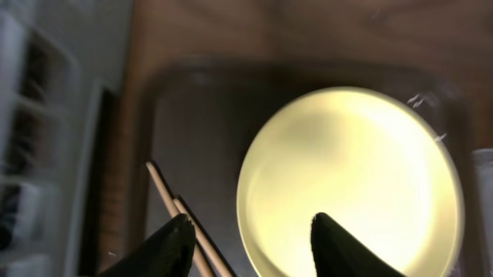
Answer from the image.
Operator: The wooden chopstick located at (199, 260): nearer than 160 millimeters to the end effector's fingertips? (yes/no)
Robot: Yes
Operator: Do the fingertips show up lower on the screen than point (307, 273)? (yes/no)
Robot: No
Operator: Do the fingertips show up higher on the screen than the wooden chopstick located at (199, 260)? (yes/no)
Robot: Yes
